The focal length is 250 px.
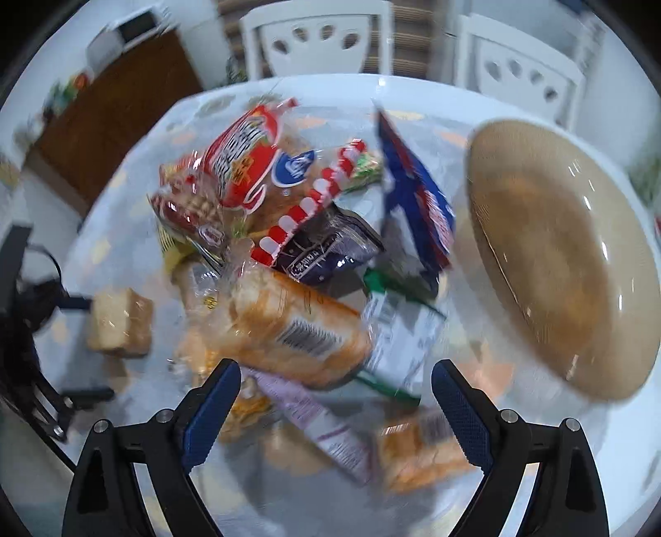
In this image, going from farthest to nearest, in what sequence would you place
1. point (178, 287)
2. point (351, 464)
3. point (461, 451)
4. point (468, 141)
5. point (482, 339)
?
point (468, 141)
point (178, 287)
point (482, 339)
point (351, 464)
point (461, 451)

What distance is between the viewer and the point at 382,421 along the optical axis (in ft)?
0.487

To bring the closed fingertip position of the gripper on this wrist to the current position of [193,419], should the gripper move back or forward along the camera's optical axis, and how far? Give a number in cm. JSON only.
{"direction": "back", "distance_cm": 6.7}

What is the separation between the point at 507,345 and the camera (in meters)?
0.156

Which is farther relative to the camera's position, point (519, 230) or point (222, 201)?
point (519, 230)

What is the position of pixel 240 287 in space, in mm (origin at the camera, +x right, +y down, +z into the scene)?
(-40, -2, 107)

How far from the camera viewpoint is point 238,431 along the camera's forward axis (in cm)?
13.8

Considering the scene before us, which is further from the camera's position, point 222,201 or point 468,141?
point 468,141

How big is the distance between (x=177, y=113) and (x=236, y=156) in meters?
0.484

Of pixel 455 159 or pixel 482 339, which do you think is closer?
pixel 482 339

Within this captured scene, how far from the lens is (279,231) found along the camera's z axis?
0.124 meters

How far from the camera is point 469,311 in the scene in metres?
0.169

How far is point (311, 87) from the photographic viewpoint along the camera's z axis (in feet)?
1.063

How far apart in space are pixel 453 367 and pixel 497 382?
0.094m

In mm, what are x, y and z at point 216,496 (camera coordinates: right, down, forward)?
(-89, 159, 134)

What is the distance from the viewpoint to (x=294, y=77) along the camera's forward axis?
0.353 meters

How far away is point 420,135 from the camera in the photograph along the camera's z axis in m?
0.242

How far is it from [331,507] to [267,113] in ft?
0.829

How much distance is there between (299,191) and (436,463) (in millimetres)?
164

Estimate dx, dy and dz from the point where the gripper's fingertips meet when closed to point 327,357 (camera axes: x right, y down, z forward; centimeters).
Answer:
(-0.3, -0.2, 0.0)

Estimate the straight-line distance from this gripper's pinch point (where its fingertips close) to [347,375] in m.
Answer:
0.037

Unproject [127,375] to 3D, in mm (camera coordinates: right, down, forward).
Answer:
(-196, 81, 176)

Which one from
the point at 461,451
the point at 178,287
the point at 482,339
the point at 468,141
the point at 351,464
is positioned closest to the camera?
the point at 461,451

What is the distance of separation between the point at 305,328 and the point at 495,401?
14.5 centimetres

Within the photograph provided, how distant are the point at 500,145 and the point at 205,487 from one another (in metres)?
0.374

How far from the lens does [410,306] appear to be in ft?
0.509

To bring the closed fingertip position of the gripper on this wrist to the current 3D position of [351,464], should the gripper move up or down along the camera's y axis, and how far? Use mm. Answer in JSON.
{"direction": "down", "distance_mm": 71}
